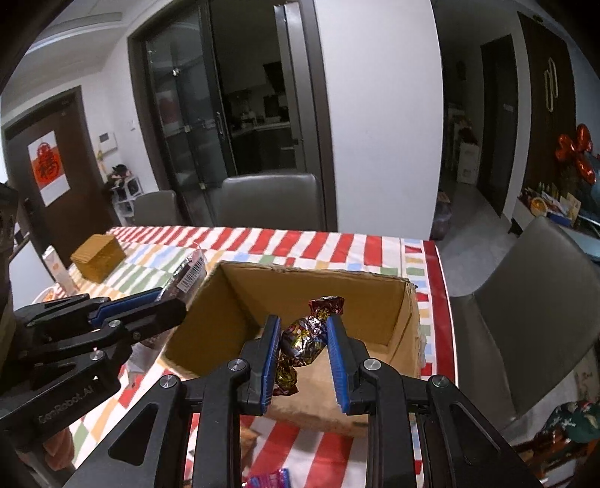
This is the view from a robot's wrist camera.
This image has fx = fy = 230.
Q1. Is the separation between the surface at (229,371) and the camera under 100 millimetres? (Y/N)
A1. Y

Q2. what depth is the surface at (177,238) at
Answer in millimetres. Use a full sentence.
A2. From the viewpoint of this photo, the surface at (177,238) is 681 millimetres away.

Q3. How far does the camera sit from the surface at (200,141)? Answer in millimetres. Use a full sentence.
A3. The surface at (200,141) sits 1456 millimetres from the camera.

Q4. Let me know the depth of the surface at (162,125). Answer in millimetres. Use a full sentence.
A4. The estimated depth of the surface at (162,125) from the camera is 1425 millimetres.

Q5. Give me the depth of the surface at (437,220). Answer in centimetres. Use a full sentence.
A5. The surface at (437,220) sits 155.7 centimetres from the camera.

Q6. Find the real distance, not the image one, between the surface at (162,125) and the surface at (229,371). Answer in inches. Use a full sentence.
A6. The Euclidean distance from the surface at (162,125) to the surface at (229,371) measures 83.0 inches.

